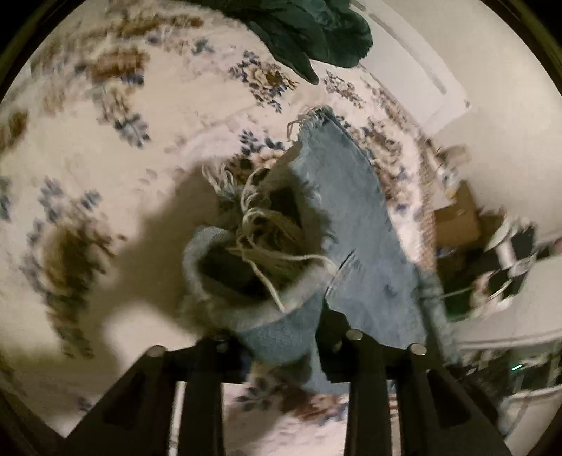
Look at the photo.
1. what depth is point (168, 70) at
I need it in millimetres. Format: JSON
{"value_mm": 392}
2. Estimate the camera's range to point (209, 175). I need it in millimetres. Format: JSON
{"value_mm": 412}
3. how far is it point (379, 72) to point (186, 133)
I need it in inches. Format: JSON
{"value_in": 58.8}
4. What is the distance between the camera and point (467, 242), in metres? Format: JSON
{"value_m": 1.509}
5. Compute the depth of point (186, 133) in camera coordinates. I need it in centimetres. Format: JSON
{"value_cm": 40.1}
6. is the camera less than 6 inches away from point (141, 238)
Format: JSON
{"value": false}
